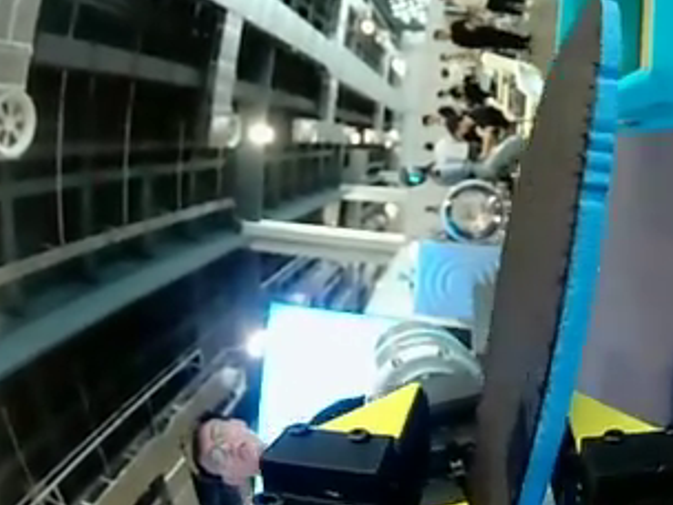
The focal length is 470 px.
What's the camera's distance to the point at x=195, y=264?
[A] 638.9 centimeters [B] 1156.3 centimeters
A
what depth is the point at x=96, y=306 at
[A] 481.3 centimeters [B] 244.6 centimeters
A
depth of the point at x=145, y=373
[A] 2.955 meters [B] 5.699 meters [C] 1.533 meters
B
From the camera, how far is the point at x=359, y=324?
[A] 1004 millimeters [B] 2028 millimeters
B
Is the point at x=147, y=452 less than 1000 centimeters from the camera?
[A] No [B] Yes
B
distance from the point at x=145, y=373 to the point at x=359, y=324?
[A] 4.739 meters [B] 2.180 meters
A
